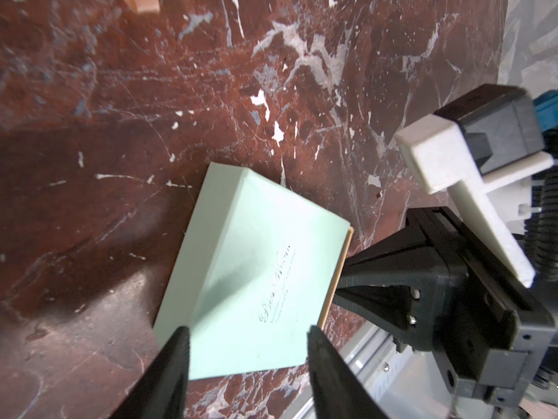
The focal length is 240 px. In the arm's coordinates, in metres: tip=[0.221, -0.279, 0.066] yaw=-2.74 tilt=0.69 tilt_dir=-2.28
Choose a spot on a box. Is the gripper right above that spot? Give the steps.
Box: at (258, 266)
Where the gripper would land: (225, 316)
Gap right in the picture ~ 0.019 m
Gap up in the picture ~ 0.018 m
Picture right, in the arm's axes = (cos(yaw), sin(yaw)) = (cos(-2.74), sin(-2.74)) = (-0.920, -0.391)
Picture up, in the arm's axes = (-sin(yaw), cos(yaw)) = (0.391, -0.920)
Move = gap right * picture right + gap up * picture up = 0.019 * (-0.920, -0.391) + 0.018 * (0.391, -0.920) = (-0.010, -0.024) m
Goal = tip + move = (0.221, -0.279) + (-0.010, -0.024) = (0.211, -0.303) m
Distance to move = sqrt((-0.010)**2 + (-0.024)**2) = 0.026 m
Lined up (within 0.02 m)? 0.026 >= 0.02, so no
